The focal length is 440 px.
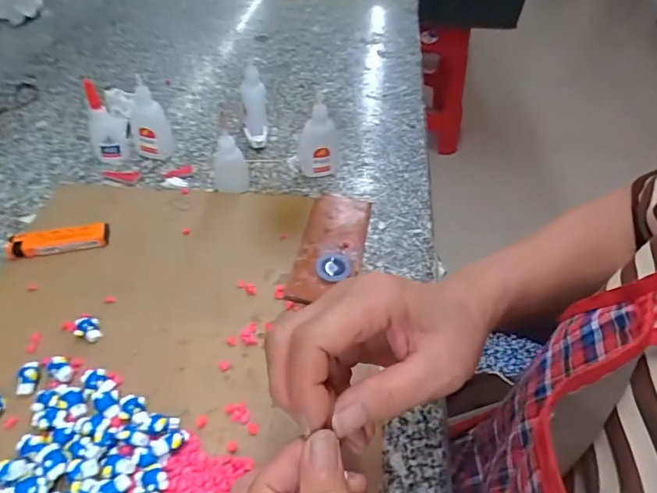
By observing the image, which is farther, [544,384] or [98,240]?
[98,240]

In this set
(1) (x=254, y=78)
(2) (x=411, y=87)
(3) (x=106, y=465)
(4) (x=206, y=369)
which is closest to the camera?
(3) (x=106, y=465)

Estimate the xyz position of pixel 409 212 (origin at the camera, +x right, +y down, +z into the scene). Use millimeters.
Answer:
(84, -35, 457)

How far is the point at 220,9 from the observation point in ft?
2.657

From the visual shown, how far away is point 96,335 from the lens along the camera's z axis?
0.334 m

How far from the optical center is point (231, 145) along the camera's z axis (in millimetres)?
436

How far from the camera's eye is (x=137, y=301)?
0.365 m

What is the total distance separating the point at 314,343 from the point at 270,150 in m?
0.369

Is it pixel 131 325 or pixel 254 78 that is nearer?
pixel 131 325

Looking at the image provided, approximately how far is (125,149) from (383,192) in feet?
0.983

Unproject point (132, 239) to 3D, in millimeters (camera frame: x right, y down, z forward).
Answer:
(-185, -7, 414)

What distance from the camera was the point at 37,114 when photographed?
1.834ft

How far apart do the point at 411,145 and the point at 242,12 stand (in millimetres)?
495

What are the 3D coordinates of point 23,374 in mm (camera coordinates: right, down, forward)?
(-211, 89, 304)

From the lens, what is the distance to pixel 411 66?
69.6cm

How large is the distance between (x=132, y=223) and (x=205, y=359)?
17.3 cm

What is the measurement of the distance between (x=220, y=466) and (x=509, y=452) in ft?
0.561

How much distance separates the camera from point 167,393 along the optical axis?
0.307 metres

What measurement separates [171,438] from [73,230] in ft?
0.737

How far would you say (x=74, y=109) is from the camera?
0.575 metres

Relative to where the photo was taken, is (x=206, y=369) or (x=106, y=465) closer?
(x=106, y=465)

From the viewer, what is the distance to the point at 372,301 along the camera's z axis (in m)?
0.210

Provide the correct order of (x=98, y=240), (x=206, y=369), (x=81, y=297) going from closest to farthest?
(x=206, y=369) < (x=81, y=297) < (x=98, y=240)
